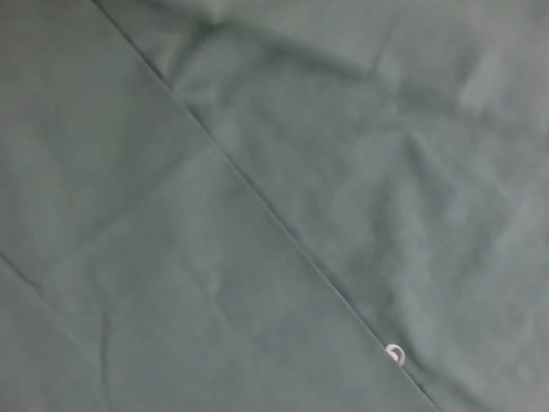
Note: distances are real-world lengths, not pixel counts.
Operator: What's the distance between the spot at pixel (491, 340) and the spot at pixel (199, 379)? Reply in plain English.
Robot: The 3D distance between the spot at pixel (491, 340) and the spot at pixel (199, 379) comes to 13.2 cm.
Operator: Can you estimate how far the spot at pixel (164, 345) is from the spot at pixel (111, 32)? Reply in plain English.
Robot: Going straight from the spot at pixel (111, 32) to the spot at pixel (164, 345) covers 14.3 cm.
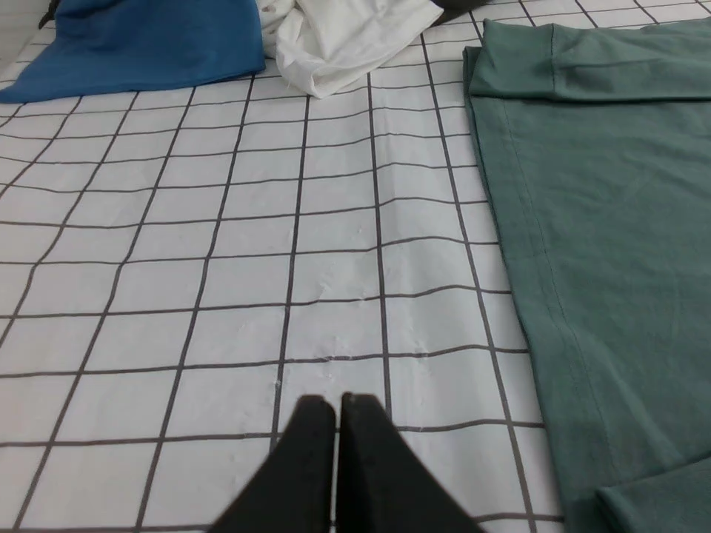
Operator: What's the distance between the spot at pixel (509, 66) and the spot at pixel (222, 313)? Reply in plain English.
Robot: The 3D distance between the spot at pixel (509, 66) and the spot at pixel (222, 313) comes to 29.1 cm.
Operator: Can you estimate how far the spot at pixel (655, 325) is from the spot at pixel (298, 106)? Reply in plain English.
Robot: Going straight from the spot at pixel (298, 106) to the spot at pixel (655, 325) covers 30.5 cm.
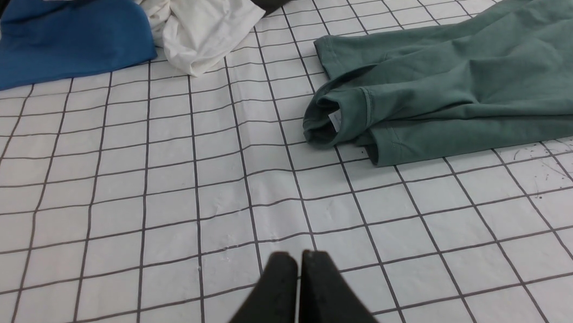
Operator: What's the distance between the spot at pixel (488, 131) and the spot at pixel (464, 278)? Reply in plain English.
Robot: The 3D distance between the spot at pixel (488, 131) and the spot at pixel (464, 278) comes to 15.4 cm.
Operator: Can you estimate how far the spot at pixel (123, 99) is from the spot at pixel (318, 317)? Reply in plain English.
Robot: Going straight from the spot at pixel (318, 317) to the spot at pixel (123, 99) covers 53.7 cm.
